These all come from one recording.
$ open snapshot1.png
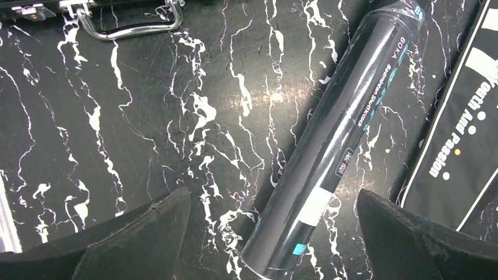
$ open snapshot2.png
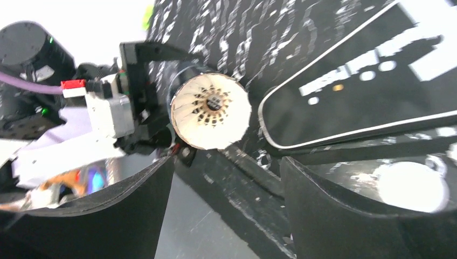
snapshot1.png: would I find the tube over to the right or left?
right

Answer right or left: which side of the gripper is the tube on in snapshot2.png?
left

